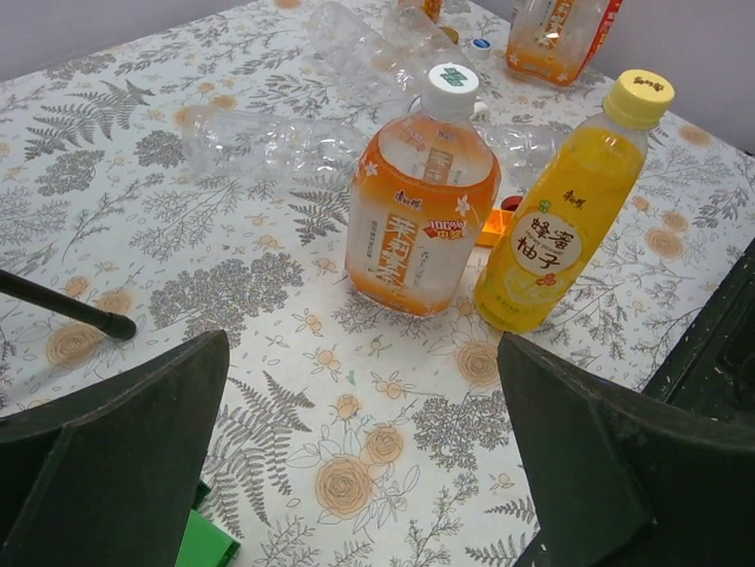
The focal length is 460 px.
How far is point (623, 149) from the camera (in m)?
0.25
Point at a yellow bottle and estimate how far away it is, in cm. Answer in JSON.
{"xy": [562, 221], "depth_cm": 29.5}
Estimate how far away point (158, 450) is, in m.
0.10
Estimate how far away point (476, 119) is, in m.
0.51
